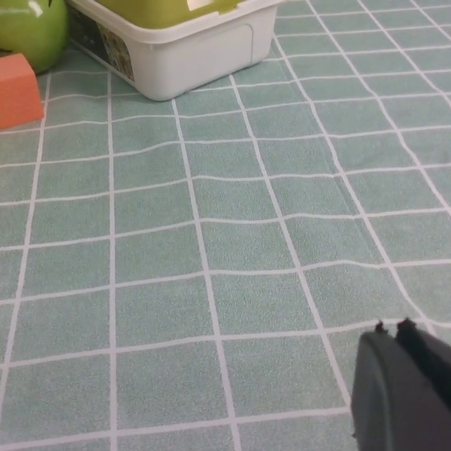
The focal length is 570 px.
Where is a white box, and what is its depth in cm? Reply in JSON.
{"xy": [169, 60], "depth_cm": 38.5}
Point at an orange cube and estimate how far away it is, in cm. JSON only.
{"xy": [7, 79], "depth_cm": 37.6}
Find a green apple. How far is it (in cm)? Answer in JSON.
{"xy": [15, 25], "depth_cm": 40.2}
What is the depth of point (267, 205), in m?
0.327
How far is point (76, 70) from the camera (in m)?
0.458
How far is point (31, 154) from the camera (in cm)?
37.8
